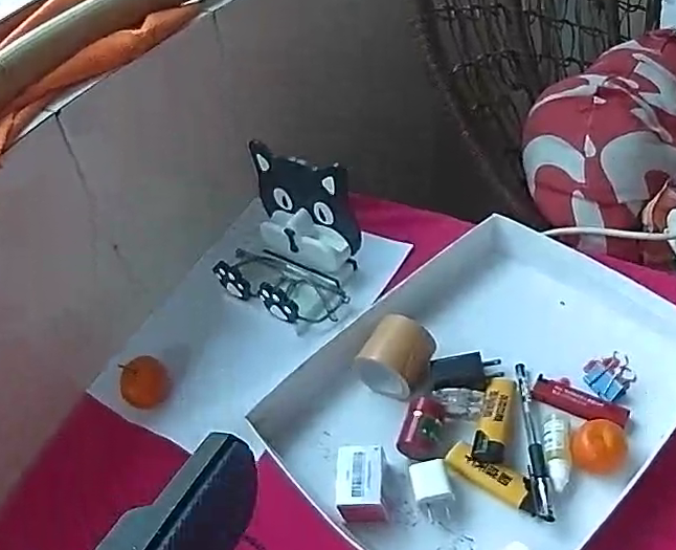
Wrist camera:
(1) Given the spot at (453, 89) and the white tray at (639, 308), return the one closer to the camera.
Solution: white tray at (639, 308)
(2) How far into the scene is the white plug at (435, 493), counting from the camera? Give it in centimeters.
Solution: 42.3
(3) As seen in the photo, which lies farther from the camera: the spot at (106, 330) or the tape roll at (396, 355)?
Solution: spot at (106, 330)
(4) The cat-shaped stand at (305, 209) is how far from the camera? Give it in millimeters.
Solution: 613
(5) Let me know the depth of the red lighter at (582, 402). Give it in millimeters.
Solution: 460
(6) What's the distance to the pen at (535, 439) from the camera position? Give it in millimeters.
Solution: 448
